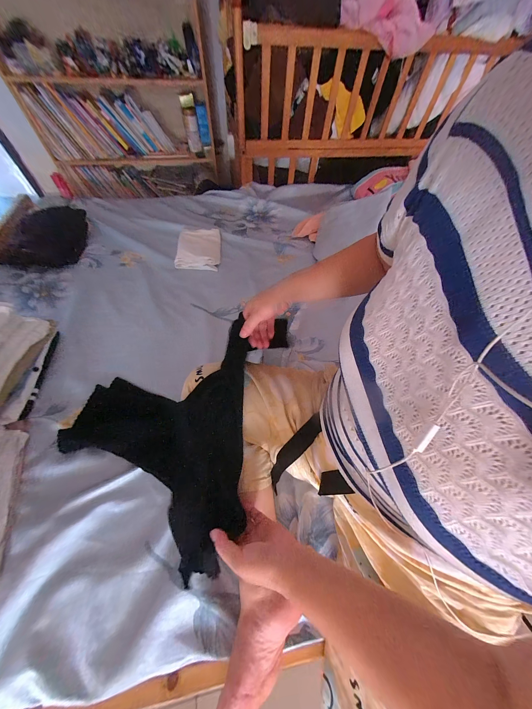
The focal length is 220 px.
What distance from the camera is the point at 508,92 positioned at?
143 millimetres

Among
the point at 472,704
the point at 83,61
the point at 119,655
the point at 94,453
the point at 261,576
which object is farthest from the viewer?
the point at 83,61

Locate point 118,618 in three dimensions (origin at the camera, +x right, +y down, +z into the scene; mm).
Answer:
(-242, 432, 366)

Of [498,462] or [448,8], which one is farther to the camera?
[448,8]

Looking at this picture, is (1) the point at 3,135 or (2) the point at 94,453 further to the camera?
(1) the point at 3,135

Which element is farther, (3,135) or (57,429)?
(3,135)

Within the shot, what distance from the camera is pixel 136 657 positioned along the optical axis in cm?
34.3

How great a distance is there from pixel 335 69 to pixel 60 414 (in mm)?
1415

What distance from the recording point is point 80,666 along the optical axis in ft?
1.119

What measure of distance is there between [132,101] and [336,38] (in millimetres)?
902

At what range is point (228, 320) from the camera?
70.5 centimetres

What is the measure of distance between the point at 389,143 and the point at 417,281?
4.199 feet

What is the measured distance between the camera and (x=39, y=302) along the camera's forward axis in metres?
0.694

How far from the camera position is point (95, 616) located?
0.370 m

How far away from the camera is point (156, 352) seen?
65.5 centimetres

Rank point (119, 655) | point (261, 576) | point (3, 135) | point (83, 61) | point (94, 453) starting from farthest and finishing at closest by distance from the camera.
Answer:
point (3, 135) → point (83, 61) → point (94, 453) → point (119, 655) → point (261, 576)

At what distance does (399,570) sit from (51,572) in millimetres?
572

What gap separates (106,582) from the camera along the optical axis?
0.393 m

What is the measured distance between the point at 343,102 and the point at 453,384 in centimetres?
127.8

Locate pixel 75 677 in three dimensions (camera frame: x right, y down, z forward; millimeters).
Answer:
(-285, 483, 336)

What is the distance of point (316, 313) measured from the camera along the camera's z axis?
692 millimetres

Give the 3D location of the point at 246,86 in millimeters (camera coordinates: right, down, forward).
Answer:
(-71, -989, 825)

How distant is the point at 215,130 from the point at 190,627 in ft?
6.156
